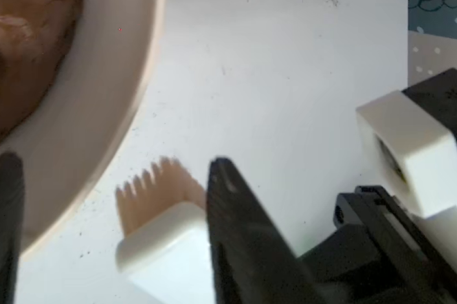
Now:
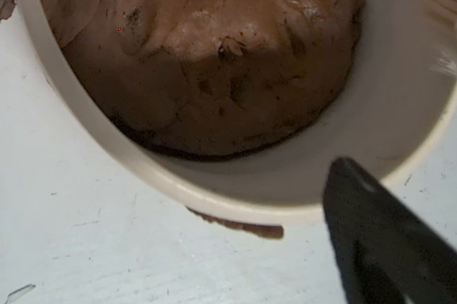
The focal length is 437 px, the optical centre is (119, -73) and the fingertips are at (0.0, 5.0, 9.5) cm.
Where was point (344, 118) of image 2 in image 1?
[30, 141]
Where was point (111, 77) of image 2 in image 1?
out of view
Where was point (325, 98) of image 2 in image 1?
[16, 119]
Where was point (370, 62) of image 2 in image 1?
[69, 81]
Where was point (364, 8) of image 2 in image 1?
[80, 19]
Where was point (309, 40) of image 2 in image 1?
[12, 59]
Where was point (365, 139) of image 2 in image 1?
[43, 167]
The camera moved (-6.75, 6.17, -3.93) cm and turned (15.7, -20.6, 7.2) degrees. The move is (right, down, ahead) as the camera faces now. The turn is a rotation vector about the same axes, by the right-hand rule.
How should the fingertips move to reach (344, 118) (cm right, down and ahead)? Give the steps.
Match in image 1: (30, 141)
Lens distortion: small
With the camera's turn undone = (30, 141) rotated by (-15.7, 20.6, -7.2) degrees = (230, 320)
Parallax in y = 320 - 118 = 202 px
Pixels from centre = 320 - (-73) = 393 px
Depth = (focal length * move down - pixels from centre * move ahead) / parallax = (437 * 6.17 - 393 * (-3.93)) / 202 = (2696.29 - (-1544.49)) / 202 = 4240.78 / 202 = 21.0 cm
Right of the camera: about 10.9 cm
Down from the camera: about 8.6 cm
From the fingertips = (right, down, depth) - fingertips = (10.9, 8.6, 21.0) - (0.0, 5.0, 9.5) = (10.9, 3.6, 11.5) cm
If I closed now, would that point be between the fingertips? no
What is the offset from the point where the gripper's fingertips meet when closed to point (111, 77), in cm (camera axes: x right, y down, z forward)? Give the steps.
Match in image 1: out of view, so can't triangulate
Depth by eye: about 20.8 cm
Right of the camera: about -0.4 cm
Down from the camera: about 6.7 cm
From the fingertips = (right, down, depth) - fingertips = (-0.4, 6.7, 20.8) - (0.0, 5.0, 9.5) = (-0.4, 1.7, 11.3) cm
If I closed now, would that point be between the fingertips? no
